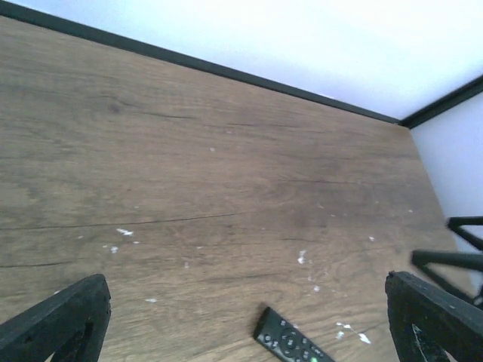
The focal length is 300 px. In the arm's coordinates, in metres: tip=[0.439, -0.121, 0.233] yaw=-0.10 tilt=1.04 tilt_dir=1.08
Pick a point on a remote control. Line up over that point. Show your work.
Remote control: pixel (274, 333)
Spot straight below the gripper: (110, 322)
Error right in the picture ≈ 0.172 m
Error up in the picture ≈ -0.008 m
Picture right, in the arm's axes = (cos(yaw), sin(yaw)) = (cos(-0.10), sin(-0.10)) = (0.995, -0.100)
Picture up, in the arm's axes = (-sin(yaw), cos(yaw)) = (0.100, 0.995)
Move = error right · picture right + error up · picture up = 0.172 · (0.995, -0.100) + (-0.008) · (0.100, 0.995) = (0.170, -0.025) m
Goal = tip + move = (0.439, -0.121) + (0.170, -0.025) = (0.609, -0.146) m
Distance to move = √(0.170² + (-0.025)²) = 0.172 m
Lined up before moving (within 0.02 m)? 0.172 ≥ 0.02, so no
